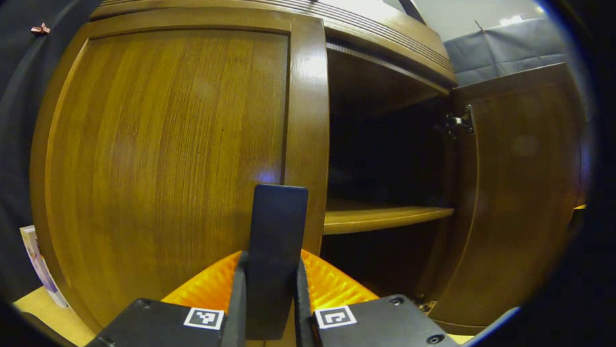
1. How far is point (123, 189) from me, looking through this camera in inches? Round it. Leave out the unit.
5
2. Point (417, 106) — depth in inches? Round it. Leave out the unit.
15
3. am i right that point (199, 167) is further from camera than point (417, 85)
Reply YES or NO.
NO
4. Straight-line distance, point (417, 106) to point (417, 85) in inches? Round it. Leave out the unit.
4
